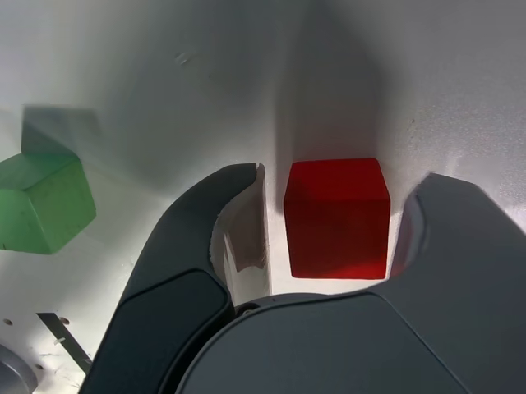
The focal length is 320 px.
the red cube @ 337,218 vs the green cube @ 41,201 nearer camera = the red cube
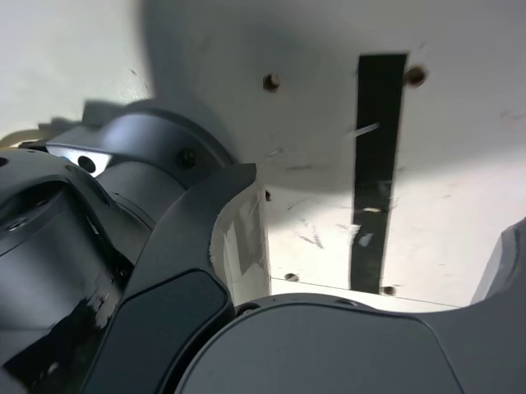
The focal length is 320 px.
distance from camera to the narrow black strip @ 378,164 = 16.4 centimetres
